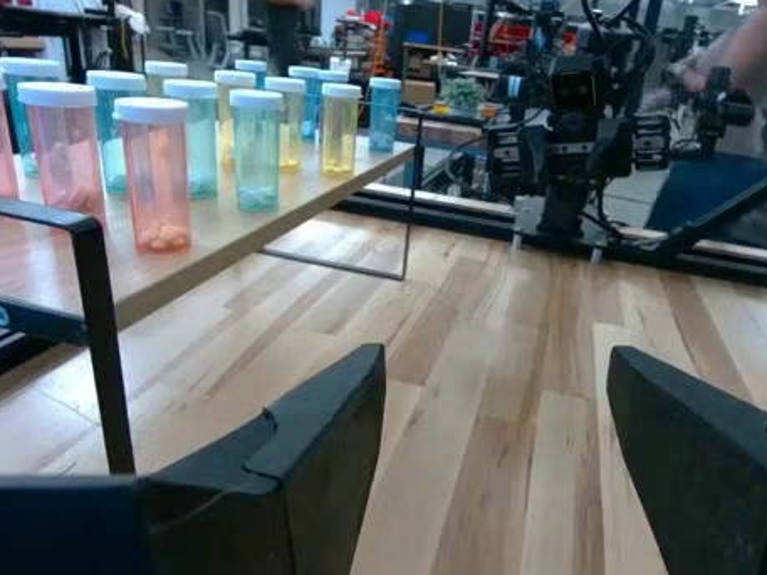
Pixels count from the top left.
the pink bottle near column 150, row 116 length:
0.062 m
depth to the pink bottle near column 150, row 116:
0.205 m
